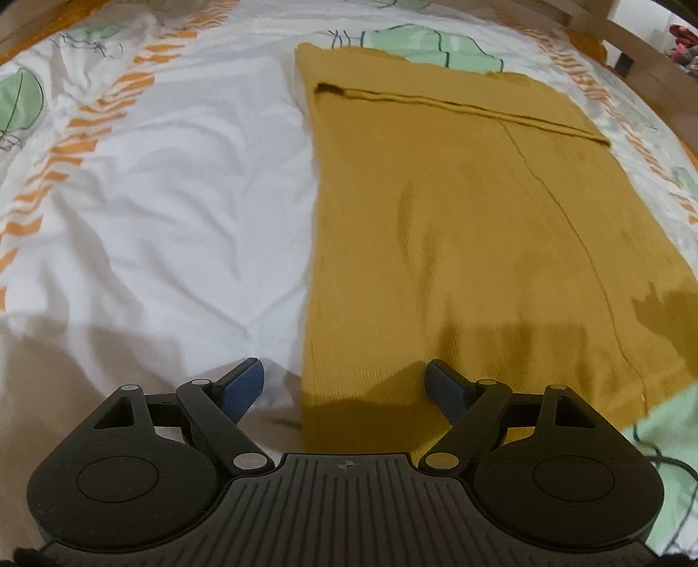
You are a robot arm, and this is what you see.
The bedsheet located at (x=153, y=210) appears at a camera distance of 6.7 inches.
Between the bedsheet located at (x=153, y=210) and point (x=141, y=55), the distance is 15.3 inches.
Point (x=538, y=363) lies at a distance from point (x=386, y=442) of about 3.6 inches.
The camera depth at point (x=386, y=442) is 4.9 inches.
The distance between the lens and point (x=538, y=363) is 5.7 inches.
Point (x=570, y=246) is at a depth of 7.6 inches.
The distance from point (x=238, y=299) to point (x=496, y=196) is 7.3 inches.
The camera's distance to point (x=309, y=272) comes out to 6.4 inches.
